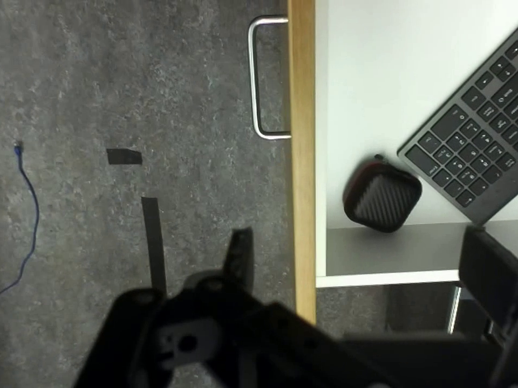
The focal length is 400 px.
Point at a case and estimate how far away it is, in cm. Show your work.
Position in the image: (383, 196)
Endpoints: (349, 177), (409, 214)
Apparent size = sqrt((409 - 349)**2 + (214 - 177)**2) = 70 px
Real size ~ 7.4 cm
Depth = focal length * real size / apparent size = 400 * 7.4 / 70 = 42.3 cm
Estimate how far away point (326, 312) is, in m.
1.353
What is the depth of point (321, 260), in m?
0.362
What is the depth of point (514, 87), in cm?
39.2
